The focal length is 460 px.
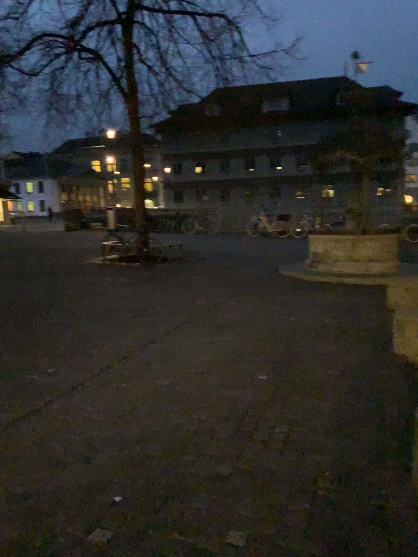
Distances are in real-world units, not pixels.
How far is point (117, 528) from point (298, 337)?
3144 millimetres

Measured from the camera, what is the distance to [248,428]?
9.09ft

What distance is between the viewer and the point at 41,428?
275 cm

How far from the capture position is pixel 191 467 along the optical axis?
2342 mm

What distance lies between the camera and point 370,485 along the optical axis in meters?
2.19

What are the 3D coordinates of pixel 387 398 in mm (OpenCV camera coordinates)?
(1266, 888, 3221)

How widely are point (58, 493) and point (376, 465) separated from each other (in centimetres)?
158

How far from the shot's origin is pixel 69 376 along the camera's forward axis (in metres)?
3.61

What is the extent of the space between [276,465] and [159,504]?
0.66 meters

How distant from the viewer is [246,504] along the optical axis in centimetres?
205

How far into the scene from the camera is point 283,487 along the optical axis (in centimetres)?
218

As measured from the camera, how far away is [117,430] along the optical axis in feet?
8.96

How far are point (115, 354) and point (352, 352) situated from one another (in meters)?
2.18

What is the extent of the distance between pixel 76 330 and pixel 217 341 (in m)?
1.54

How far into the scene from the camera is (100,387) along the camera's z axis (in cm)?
340

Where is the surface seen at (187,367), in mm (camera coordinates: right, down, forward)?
(-177, 807, 3863)

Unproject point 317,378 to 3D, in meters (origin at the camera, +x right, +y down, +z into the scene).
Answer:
(0.86, 0.84, 3.59)
